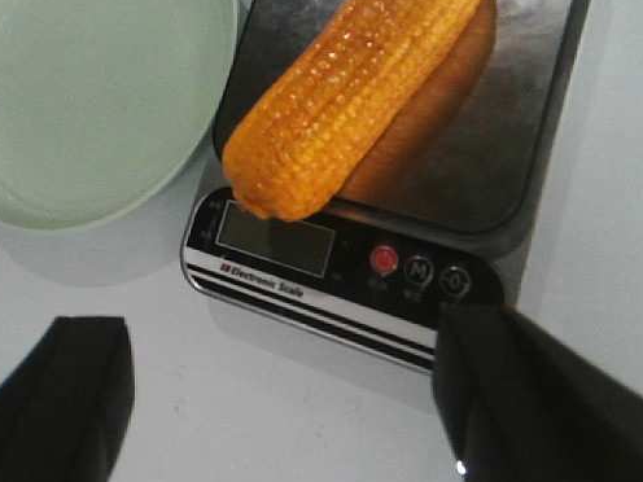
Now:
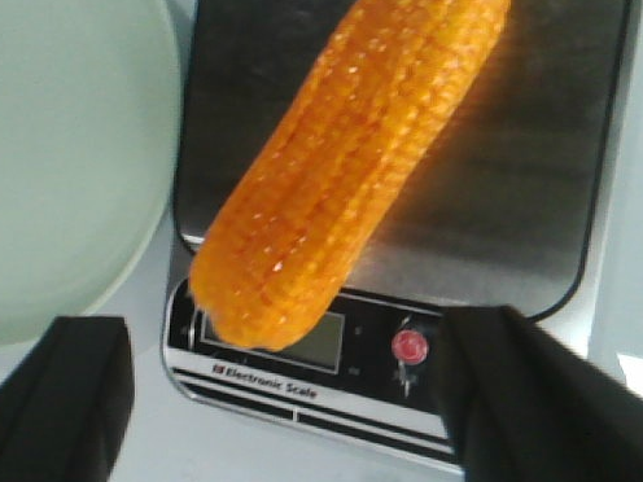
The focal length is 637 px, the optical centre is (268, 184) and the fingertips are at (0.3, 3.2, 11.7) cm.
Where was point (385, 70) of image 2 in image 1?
[391, 10]
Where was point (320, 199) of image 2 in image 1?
[333, 95]
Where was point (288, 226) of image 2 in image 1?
[306, 112]
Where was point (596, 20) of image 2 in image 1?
[549, 15]
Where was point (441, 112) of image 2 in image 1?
[428, 48]
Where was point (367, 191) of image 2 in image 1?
[368, 93]
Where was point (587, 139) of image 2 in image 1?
[536, 98]
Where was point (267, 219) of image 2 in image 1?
[291, 106]
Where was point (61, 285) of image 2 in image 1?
[103, 196]
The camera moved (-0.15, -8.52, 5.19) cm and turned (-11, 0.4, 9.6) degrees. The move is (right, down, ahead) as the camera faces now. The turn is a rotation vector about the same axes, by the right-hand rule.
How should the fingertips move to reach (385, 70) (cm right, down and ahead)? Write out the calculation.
Same point in image 1: (391, 10)
Lens distortion: small
Without the rotation = (391, 10) rotated by (11, -0.4, -9.6) degrees = (352, -150)
Disparity in y = -150 - 70 = -220 px
Pixels from centre = -150 - 184 = -334 px
Depth = (focal length * move down - pixels from centre * move ahead) / disparity = (637 * (-8.52) - (-334) * 5.19) / (-220) = (-5427.24 - (-1733.46)) / (-220) = -3693.78 / (-220) = 16.8 cm
Right of the camera = (x - centre x) * depth / focal length = (385 - 268) * 16.8 / 637 = 3.1 cm
Down from the camera = (y - centre y) * depth / focal length = (70 - 184) * 16.8 / 637 = -3.0 cm
Offset = (right, down, depth) - fingertips = (3.1, -3.0, 16.8) - (0.3, 3.2, 11.7) = (2.8, -6.2, 5.1) cm
Between the fingers? no
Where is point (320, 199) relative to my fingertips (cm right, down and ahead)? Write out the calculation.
Same point in image 1: (333, 95)
Lens distortion: small
Without the rotation = (333, 95) rotated by (11, -0.4, -9.6) degrees = (304, -44)
Disparity in y = -44 - 199 = -243 px
Pixels from centre = -44 - 184 = -228 px
Depth = (focal length * move down - pixels from centre * move ahead) / disparity = (637 * (-8.52) - (-228) * 5.19) / (-243) = (-5427.24 - (-1183.32)) / (-243) = -4243.92 / (-243) = 17.5 cm
Right of the camera = (x - centre x) * depth / focal length = (320 - 268) * 17.5 / 637 = 1.4 cm
Down from the camera = (y - centre y) * depth / focal length = (199 - 184) * 17.5 / 637 = 0.4 cm
Offset = (right, down, depth) - fingertips = (1.4, 0.4, 17.5) - (0.3, 3.2, 11.7) = (1.1, -2.8, 5.8) cm
Between the fingers? no
